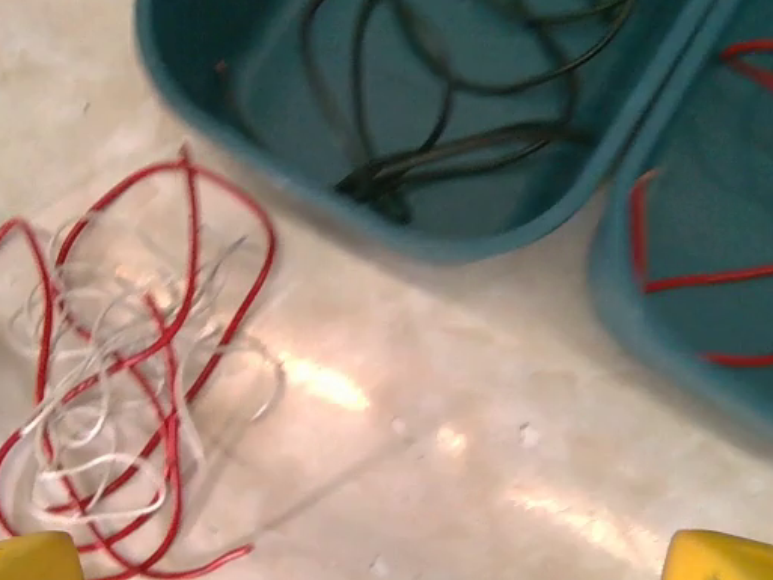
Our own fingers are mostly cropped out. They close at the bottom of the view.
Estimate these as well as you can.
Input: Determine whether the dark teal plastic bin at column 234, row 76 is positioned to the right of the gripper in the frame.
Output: No.
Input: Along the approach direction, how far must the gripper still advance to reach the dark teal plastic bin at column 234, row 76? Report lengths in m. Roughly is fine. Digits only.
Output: 0.20
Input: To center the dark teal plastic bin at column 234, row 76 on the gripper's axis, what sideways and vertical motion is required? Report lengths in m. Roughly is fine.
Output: 0.06 left, then 0.06 up
